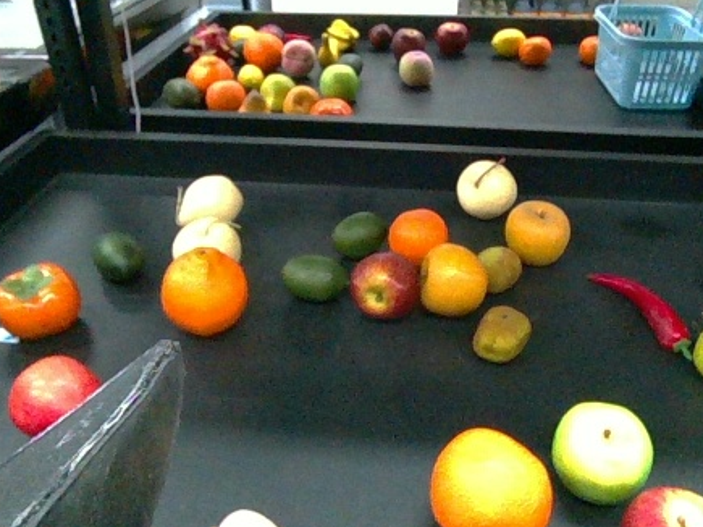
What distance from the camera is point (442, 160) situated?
3.413 feet

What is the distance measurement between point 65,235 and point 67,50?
0.975ft

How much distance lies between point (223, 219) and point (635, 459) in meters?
0.607

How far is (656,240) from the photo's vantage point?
909 millimetres

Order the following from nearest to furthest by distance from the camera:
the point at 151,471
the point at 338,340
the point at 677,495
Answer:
the point at 151,471, the point at 677,495, the point at 338,340

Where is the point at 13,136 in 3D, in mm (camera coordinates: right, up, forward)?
(-558, 211, 1080)

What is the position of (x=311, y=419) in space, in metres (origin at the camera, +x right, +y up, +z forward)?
(-0.039, -0.155, 0.656)

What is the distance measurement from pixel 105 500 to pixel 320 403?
0.603 meters

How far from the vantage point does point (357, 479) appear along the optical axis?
59.5 centimetres

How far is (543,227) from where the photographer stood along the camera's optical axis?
84.3 centimetres

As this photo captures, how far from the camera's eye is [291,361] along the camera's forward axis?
72.5 cm

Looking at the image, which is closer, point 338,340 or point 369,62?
point 338,340

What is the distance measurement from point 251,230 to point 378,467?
45.5cm

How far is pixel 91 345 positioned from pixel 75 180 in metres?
0.440

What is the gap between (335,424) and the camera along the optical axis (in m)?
0.649

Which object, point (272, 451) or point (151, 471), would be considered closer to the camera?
point (151, 471)

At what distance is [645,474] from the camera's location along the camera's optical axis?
1.791ft

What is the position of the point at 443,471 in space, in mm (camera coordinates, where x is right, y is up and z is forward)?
(74, -165, 519)

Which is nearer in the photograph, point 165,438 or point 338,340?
point 165,438

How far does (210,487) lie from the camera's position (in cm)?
59.6

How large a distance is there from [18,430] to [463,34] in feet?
5.081

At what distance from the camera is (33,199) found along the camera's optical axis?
1040mm

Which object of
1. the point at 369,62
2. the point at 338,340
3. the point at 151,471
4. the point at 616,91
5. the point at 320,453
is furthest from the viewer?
the point at 369,62
